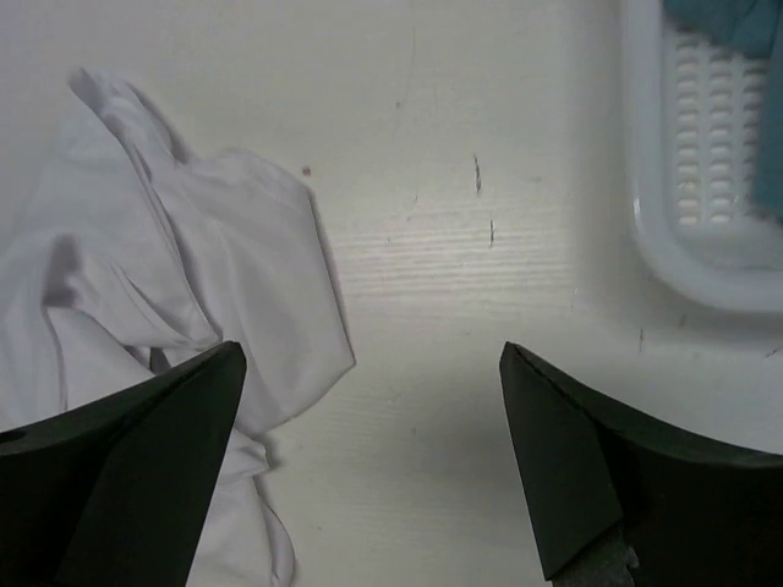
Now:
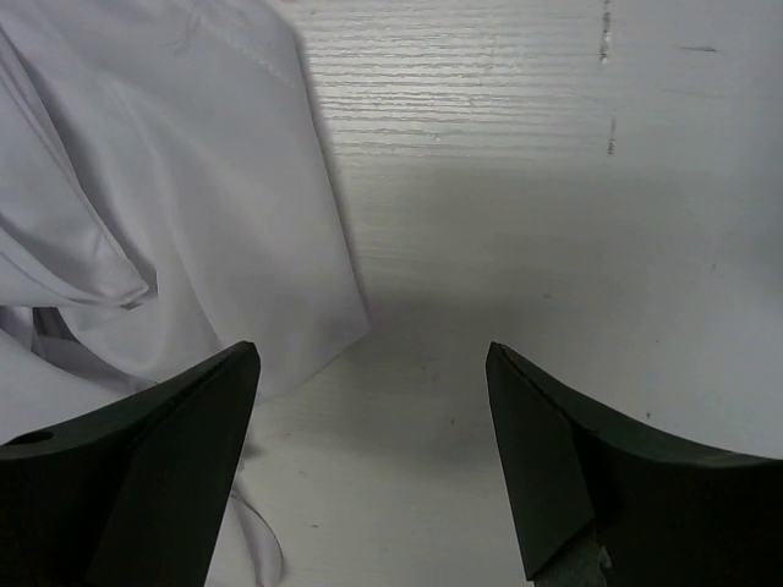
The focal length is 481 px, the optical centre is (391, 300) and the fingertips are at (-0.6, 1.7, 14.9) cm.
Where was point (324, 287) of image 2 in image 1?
[325, 338]
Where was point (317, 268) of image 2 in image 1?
[321, 324]
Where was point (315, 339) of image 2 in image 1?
[318, 370]
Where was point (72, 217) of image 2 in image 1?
[180, 295]
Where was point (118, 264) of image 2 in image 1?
[202, 324]
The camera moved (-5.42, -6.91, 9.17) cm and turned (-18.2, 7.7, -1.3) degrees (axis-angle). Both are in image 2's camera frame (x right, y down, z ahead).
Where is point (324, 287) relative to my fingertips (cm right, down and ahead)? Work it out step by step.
Match in image 1: (325, 338)
Lens distortion: small
Without the rotation = (325, 338) rotated by (18.2, -7.7, 1.3) degrees = (255, 179)
Shift in y = 179 - 287 = -108 px
Pixels from centre = 179 - 300 = -121 px
Depth = (focal length × move down - pixels from centre × move ahead) / shift = (481 × (-6.91) - (-121) × 9.17) / (-108) = (-3323.71 - (-1109.57)) / (-108) = -2214.14 / (-108) = 20.5 cm
Right of the camera = (x - centre x) × depth / focal length = (324 - 391) × 20.5 / 481 = -2.9 cm
Down from the camera = (y - centre y) × depth / focal length = (287 - 300) × 20.5 / 481 = -0.6 cm
From the fingertips = (right, down, depth) - fingertips = (-2.9, -0.6, 20.5) - (-0.6, 1.7, 14.9) = (-2.3, -2.3, 5.6) cm
Would closing now pinch that exact spot? no
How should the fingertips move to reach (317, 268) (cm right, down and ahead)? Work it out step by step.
Match in image 1: (321, 324)
Lens distortion: small
Without the rotation = (321, 324) rotated by (18.2, -7.7, 1.3) degrees = (250, 164)
Shift in y = 164 - 268 = -104 px
Pixels from centre = 164 - 300 = -136 px
Depth = (focal length × move down - pixels from centre × move ahead) / shift = (481 × (-6.91) - (-136) × 9.17) / (-104) = (-3323.71 - (-1247.12)) / (-104) = -2076.59 / (-104) = 20.0 cm
Right of the camera = (x - centre x) × depth / focal length = (317 - 391) × 20.0 / 481 = -3.1 cm
Down from the camera = (y - centre y) × depth / focal length = (268 - 300) × 20.0 / 481 = -1.3 cm
From the fingertips = (right, down, depth) - fingertips = (-3.1, -1.3, 20.0) - (-0.6, 1.7, 14.9) = (-2.5, -3.0, 5.1) cm
Would closing now pinch that exact spot? no
